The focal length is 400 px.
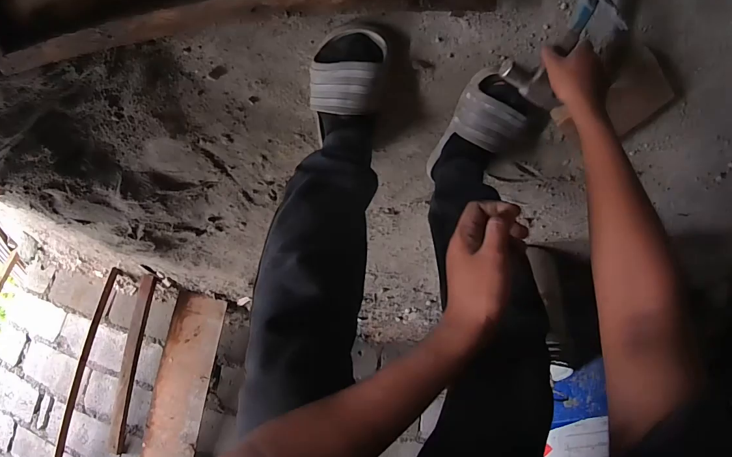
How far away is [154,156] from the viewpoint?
0.796 meters

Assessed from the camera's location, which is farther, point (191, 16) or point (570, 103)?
point (191, 16)

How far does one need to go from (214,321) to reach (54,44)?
115.9cm

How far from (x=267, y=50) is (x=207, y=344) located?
1.131 meters

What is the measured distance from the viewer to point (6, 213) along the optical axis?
1.233 meters

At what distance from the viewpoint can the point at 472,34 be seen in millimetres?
545

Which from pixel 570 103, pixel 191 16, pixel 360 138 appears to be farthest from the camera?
pixel 360 138

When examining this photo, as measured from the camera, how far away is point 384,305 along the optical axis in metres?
1.339

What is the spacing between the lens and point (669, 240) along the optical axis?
0.971 ft

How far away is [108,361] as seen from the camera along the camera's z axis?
1379 mm

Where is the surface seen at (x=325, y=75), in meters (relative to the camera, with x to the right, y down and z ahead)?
(-0.063, -0.238, 0.591)

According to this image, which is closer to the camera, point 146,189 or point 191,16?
point 191,16

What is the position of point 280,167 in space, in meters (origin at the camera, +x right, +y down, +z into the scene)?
(-0.181, -0.127, 0.827)

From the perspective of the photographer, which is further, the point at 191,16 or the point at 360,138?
the point at 360,138

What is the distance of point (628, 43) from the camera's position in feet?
1.596

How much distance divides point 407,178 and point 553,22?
439 millimetres

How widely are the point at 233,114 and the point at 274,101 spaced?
96 mm

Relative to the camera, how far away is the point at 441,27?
21.38 inches

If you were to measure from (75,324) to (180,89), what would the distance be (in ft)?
4.514

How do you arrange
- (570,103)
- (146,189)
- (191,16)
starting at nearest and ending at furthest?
(570,103)
(191,16)
(146,189)

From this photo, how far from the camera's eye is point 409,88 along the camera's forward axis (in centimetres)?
63.9

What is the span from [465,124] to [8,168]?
108.9cm

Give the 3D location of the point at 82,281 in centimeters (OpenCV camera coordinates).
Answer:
(-132.5, 30.8, 153.7)
